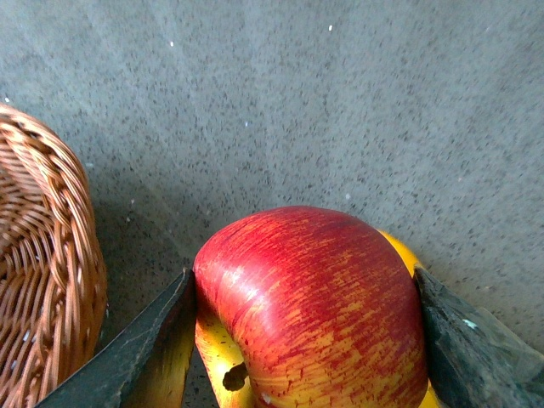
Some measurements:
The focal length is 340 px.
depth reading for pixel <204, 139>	25.9 centimetres.
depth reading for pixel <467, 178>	22.7 centimetres.
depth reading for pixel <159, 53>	30.7 centimetres.
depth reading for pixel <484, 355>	6.5 centimetres.
